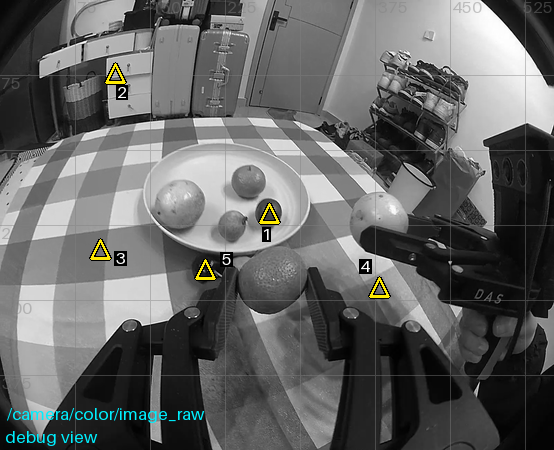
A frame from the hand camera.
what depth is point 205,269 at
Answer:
18 cm
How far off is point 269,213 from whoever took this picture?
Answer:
23 cm
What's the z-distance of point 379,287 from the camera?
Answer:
23 cm
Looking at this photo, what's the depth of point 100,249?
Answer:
18 cm
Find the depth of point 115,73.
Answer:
104 cm
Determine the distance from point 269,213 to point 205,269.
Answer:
9 cm
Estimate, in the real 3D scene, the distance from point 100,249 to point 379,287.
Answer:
33 cm
